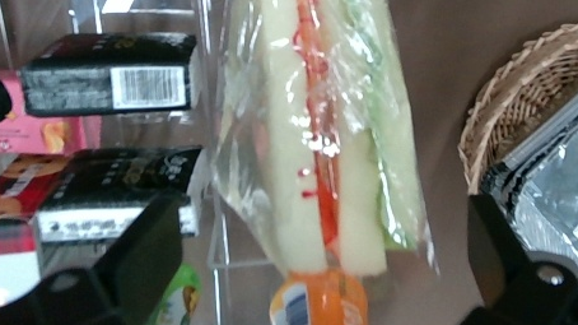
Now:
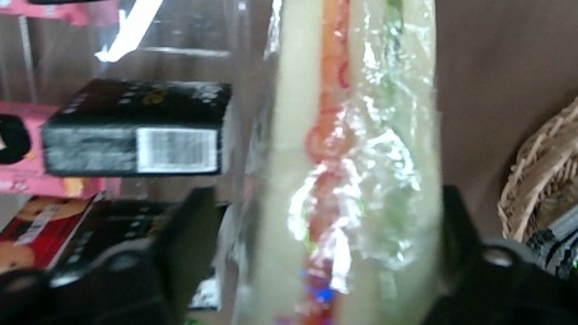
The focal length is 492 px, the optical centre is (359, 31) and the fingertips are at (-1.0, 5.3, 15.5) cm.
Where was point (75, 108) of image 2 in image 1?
[51, 54]
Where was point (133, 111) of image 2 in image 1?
[105, 54]
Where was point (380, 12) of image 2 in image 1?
out of view
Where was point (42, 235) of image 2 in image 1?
[28, 188]
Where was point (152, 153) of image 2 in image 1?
[125, 91]
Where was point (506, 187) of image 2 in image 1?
[464, 130]
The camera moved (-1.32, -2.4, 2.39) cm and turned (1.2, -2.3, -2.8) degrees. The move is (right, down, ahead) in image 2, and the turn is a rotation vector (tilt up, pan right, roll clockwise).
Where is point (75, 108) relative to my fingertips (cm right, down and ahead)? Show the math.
Match in image 1: (51, 54)
Lens distortion: small
Without the rotation = (51, 54) rotated by (-1.2, 2.3, 2.8) degrees = (77, 49)
Shift in y = 49 - 108 = -59 px
Pixels from centre = 49 - 31 = 18 px
Depth = (focal length * move down - pixels from centre * move ahead) / shift = (492 * (-2.4) - 18 * 2.39) / (-59) = (-1180.8 - 43.02) / (-59) = -1223.82 / (-59) = 20.7 cm
Right of the camera ≈ -12.1 cm
Down from the camera ≈ 3.3 cm
Offset = (right, down, depth) - fingertips = (-12.1, 3.3, 20.7) - (-1.0, 5.3, 15.5) = (-11.1, -2.0, 5.2) cm
If I closed now, would that point be between the fingertips? no
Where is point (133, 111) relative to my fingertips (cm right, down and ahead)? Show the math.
Match in image 1: (105, 54)
Lens distortion: small
Without the rotation = (105, 54) rotated by (-1.2, 2.3, 2.8) degrees = (128, 52)
Shift in y = 52 - 111 = -59 px
Pixels from centre = 52 - 31 = 21 px
Depth = (focal length * move down - pixels from centre * move ahead) / shift = (492 * (-2.4) - 21 * 2.39) / (-59) = (-1180.8 - 50.19) / (-59) = -1230.99 / (-59) = 20.9 cm
Right of the camera = (x - centre x) * depth / focal length = (133 - 359) * 20.9 / 492 = -9.6 cm
Down from the camera = (y - centre y) * depth / focal length = (111 - 31) * 20.9 / 492 = 3.4 cm
Offset = (right, down, depth) - fingertips = (-9.6, 3.4, 20.9) - (-1.0, 5.3, 15.5) = (-8.6, -1.9, 5.4) cm
If I closed now, would that point be between the fingertips? no
